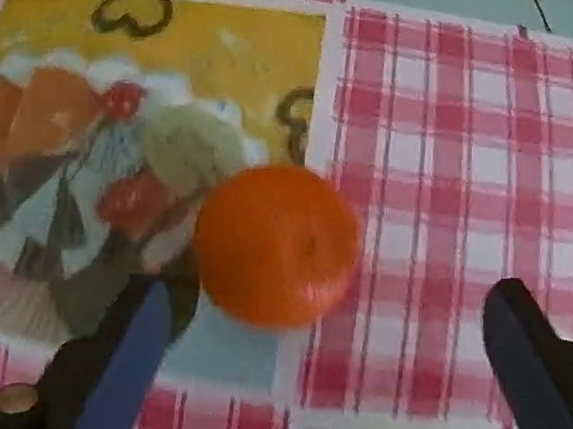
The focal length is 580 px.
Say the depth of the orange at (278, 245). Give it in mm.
124 mm from the camera.
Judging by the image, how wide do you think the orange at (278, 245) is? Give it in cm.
Somewhere near 4.0 cm.
